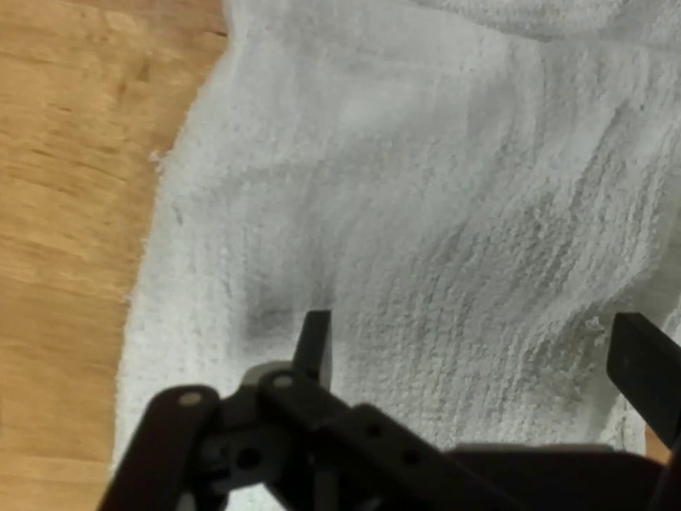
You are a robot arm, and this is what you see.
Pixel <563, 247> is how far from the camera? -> about 6.6 in
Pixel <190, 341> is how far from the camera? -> about 6.6 in
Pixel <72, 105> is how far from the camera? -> about 6.4 in
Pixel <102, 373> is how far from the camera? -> about 7.4 in
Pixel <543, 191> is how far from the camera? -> about 6.3 in
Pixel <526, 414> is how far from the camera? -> about 7.5 in
